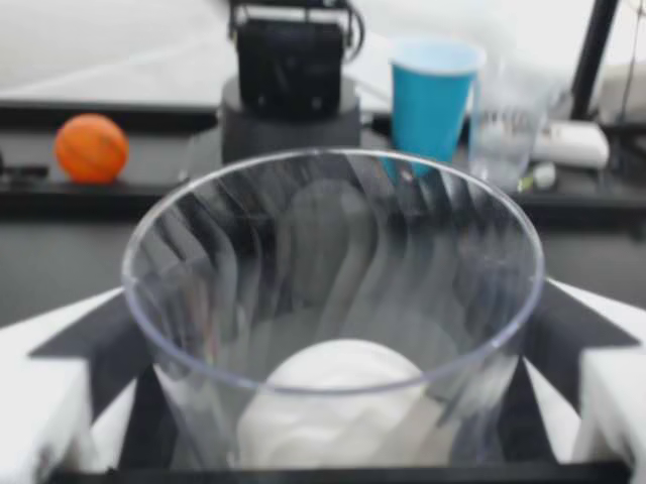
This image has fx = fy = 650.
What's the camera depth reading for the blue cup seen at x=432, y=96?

It's 595 mm away.

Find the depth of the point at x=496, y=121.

I'd say 608 mm.

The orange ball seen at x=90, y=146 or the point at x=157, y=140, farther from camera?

The more distant is the point at x=157, y=140.

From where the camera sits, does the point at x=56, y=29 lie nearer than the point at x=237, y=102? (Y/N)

N

